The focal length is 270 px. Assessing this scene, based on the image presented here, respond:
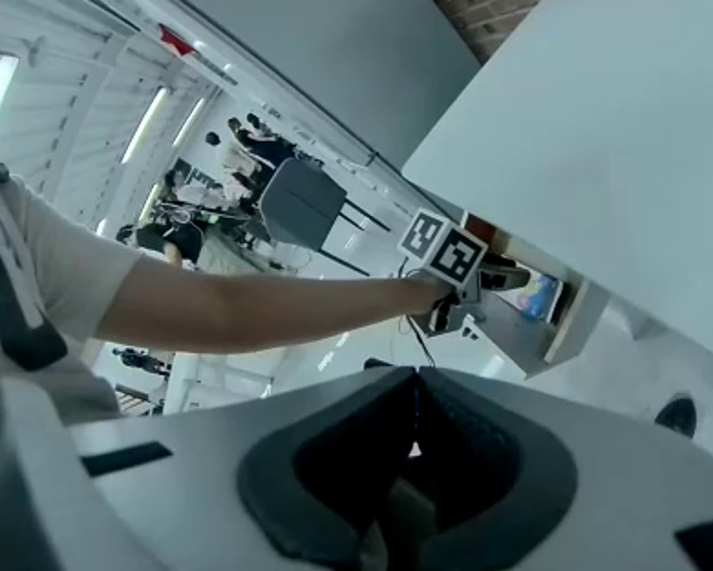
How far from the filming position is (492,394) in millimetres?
82

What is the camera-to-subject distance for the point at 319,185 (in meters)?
1.436

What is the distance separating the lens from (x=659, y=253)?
0.131m

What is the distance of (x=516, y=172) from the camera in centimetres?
27.3

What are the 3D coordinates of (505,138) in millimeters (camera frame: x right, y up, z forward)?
(197, 199, 303)

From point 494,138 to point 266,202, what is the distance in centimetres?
114.9

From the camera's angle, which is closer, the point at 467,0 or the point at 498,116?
the point at 498,116

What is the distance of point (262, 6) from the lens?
0.494 m

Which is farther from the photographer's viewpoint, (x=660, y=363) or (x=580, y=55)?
(x=660, y=363)

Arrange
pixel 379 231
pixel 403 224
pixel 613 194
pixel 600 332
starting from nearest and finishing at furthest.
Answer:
pixel 613 194, pixel 600 332, pixel 403 224, pixel 379 231

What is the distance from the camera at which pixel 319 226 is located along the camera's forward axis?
1.510 metres

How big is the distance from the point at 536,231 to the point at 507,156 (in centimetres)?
12.9

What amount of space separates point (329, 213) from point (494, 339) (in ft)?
4.197

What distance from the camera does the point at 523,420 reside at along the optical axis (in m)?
0.066

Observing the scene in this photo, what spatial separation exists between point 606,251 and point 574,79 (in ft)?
0.870

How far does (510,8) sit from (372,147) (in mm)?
590

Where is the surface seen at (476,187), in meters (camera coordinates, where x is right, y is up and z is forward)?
(0.154, 0.127, 0.323)

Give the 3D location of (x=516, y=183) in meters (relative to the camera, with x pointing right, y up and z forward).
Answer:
(0.182, 0.115, 0.269)

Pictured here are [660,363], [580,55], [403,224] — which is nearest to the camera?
[580,55]

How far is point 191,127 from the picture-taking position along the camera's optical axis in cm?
420.2

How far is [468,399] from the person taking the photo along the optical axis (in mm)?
82

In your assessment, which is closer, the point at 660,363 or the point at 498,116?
the point at 498,116

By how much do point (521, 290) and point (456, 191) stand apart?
10.90 inches
